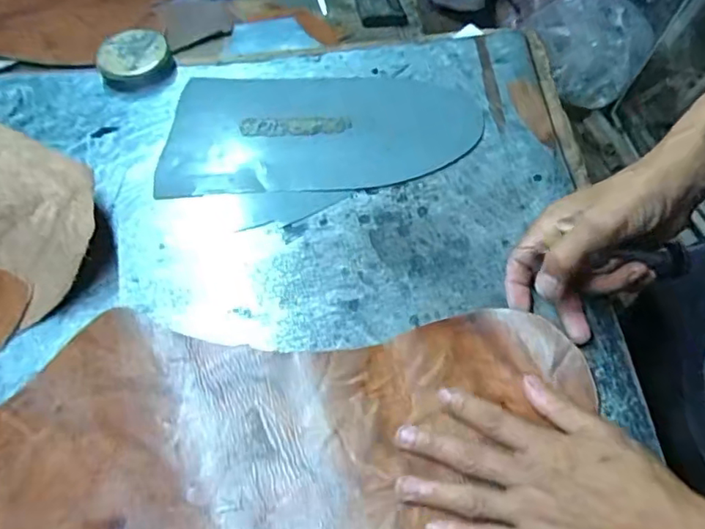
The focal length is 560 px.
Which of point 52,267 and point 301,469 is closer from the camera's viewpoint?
point 301,469

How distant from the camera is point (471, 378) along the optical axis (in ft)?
1.321

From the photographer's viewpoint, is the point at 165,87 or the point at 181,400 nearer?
the point at 181,400

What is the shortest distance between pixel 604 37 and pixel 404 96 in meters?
1.371

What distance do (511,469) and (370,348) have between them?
5.05 inches

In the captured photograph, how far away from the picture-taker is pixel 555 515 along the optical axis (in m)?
0.326

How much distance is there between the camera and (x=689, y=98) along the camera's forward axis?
1.602 meters

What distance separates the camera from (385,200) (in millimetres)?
501

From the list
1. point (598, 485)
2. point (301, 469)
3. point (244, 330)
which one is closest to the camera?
point (598, 485)

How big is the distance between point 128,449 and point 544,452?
0.274m

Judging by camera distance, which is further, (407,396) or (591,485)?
(407,396)

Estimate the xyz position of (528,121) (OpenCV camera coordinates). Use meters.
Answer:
(0.169, -0.137, 0.535)

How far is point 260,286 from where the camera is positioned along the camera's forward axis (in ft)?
1.493

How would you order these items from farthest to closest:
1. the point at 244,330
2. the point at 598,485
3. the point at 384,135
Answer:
1. the point at 384,135
2. the point at 244,330
3. the point at 598,485

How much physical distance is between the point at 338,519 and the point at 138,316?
0.218m

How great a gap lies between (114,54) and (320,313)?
0.377 meters

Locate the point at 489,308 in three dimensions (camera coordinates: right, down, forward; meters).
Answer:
(0.106, 0.034, 0.430)

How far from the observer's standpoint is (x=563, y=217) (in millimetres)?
399

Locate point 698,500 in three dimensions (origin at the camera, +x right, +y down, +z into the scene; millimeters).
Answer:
(190, 129, 306)

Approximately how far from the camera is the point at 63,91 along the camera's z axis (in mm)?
602

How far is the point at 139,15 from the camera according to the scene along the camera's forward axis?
0.702 m

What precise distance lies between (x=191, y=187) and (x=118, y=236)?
3.07 inches

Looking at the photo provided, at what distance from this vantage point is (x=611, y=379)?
39.6 cm
